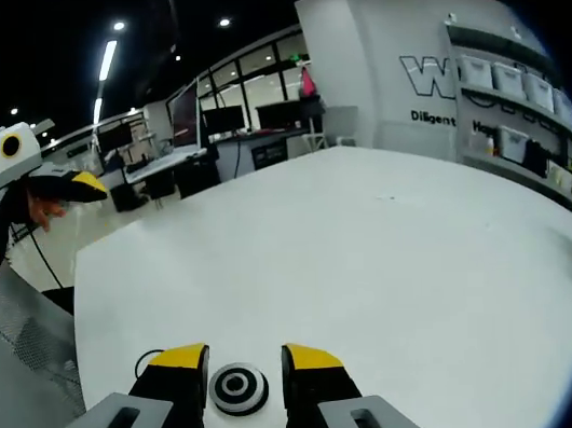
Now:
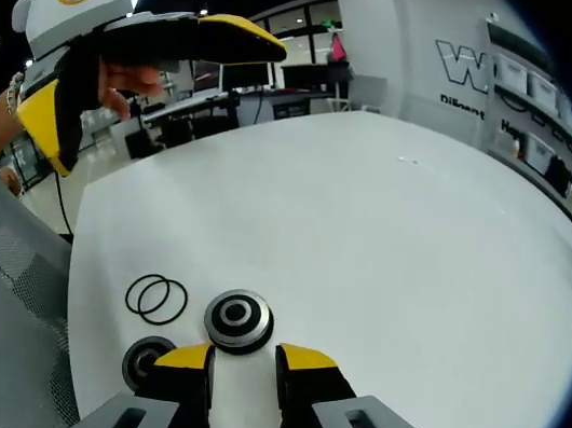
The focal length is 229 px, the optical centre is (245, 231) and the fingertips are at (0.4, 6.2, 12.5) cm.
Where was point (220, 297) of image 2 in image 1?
[221, 370]
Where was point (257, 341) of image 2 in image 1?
[255, 405]
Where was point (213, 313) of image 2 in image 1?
[216, 385]
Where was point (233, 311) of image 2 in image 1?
[233, 383]
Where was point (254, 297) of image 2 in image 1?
[249, 368]
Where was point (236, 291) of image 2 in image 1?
[234, 365]
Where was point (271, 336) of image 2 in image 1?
[267, 400]
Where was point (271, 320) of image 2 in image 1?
[266, 386]
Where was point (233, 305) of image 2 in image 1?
[233, 378]
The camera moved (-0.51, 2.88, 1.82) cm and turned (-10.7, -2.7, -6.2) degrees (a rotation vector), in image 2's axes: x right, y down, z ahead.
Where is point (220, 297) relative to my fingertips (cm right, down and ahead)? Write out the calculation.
Same point in image 1: (221, 370)
Lens distortion: too large to triangulate
Depth by eye ≈ 14.8 cm
Right of the camera ≈ -1.7 cm
Down from the camera ≈ 4.4 cm
Offset = (right, down, depth) − fingertips = (-1.7, 4.4, 14.8) − (0.4, 6.2, 12.5) = (-2.1, -1.8, 2.3) cm
Would closing now pinch that exact spot? no
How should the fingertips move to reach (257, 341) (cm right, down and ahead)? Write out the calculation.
Same point in image 1: (255, 405)
Lens distortion: too large to triangulate
Depth by eye ≈ 12.5 cm
Right of the camera ≈ 0.7 cm
Down from the camera ≈ 6.5 cm
Offset = (right, down, depth) − fingertips = (0.7, 6.5, 12.5) − (0.4, 6.2, 12.5) = (0.3, 0.3, 0.0) cm
Would closing now pinch that exact spot? yes
